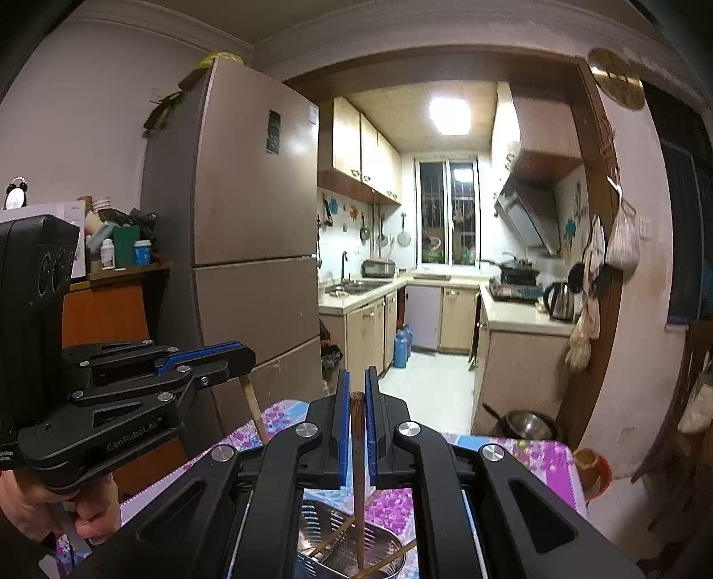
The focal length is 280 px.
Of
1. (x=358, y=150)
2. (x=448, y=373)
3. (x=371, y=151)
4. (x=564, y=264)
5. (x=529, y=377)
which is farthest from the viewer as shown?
(x=448, y=373)

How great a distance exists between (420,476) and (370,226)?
129.12 inches

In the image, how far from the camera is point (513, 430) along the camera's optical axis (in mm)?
1074

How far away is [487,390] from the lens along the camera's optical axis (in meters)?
1.321

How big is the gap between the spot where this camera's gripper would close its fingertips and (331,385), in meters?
1.601

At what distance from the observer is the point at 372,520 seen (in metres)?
0.341

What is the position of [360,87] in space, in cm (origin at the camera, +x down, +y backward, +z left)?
(-121.1, -118.3, -3.0)

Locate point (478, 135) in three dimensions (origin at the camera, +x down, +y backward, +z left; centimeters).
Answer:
(-170.8, -219.2, -125.4)

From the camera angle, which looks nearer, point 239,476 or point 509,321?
point 239,476

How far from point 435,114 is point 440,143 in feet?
2.454

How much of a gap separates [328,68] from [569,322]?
1854 mm

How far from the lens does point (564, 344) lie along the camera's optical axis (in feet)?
3.576

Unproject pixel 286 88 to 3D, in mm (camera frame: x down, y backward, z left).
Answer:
(-830, -796, 265)

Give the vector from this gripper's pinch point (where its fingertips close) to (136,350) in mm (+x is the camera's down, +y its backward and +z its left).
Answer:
(-7, -3, 140)

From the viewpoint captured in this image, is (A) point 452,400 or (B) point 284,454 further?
(A) point 452,400

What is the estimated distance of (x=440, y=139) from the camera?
8.095 feet

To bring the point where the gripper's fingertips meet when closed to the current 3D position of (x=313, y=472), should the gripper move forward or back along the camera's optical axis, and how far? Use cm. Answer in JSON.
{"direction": "back", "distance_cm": 6.3}

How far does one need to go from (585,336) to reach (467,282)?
185.5 cm

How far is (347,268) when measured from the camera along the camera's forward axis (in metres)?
2.662

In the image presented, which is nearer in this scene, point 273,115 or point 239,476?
point 239,476

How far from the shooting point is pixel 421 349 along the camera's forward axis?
2990 mm

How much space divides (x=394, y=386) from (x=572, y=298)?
5.126ft

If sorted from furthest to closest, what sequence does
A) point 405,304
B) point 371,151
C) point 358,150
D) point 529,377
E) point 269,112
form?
point 405,304, point 371,151, point 358,150, point 529,377, point 269,112

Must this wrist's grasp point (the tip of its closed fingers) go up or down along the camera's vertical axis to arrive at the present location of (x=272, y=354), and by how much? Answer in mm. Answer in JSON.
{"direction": "down", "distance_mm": 146}

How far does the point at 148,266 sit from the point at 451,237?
3.127m

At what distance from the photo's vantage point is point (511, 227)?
2628 mm

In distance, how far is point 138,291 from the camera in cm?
69.2
